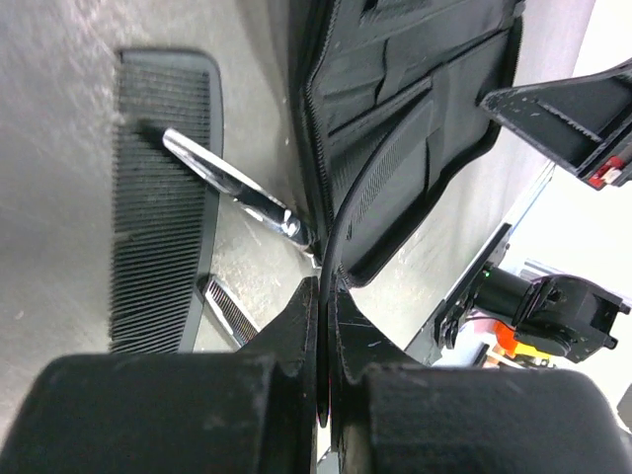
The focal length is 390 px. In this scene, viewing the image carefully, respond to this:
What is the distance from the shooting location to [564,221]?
71.3cm

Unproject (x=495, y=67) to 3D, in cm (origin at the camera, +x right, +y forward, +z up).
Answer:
(12.4, 27.1, 12.1)

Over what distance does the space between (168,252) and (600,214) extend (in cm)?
75.7

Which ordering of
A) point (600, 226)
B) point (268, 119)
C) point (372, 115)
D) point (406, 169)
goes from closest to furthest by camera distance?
1. point (268, 119)
2. point (372, 115)
3. point (406, 169)
4. point (600, 226)

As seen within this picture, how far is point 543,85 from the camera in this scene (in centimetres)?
25.3

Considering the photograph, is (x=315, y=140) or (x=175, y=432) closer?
(x=175, y=432)

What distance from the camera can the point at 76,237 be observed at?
107 mm

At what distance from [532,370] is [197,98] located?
11.4 cm

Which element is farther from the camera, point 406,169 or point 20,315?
point 406,169

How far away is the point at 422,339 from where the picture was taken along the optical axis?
442mm

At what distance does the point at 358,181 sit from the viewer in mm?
162

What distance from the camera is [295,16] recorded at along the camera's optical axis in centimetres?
13.3

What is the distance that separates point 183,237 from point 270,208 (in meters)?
0.04

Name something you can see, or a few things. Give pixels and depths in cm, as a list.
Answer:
- flat comb [164, 198]: 12.3 cm
- silver blade [232, 187]: 13.2 cm

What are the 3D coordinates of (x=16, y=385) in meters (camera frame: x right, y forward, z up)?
(-0.088, 0.111, -0.043)

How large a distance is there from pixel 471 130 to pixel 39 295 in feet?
0.91

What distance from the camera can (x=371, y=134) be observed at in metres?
0.18

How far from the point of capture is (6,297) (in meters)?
0.10
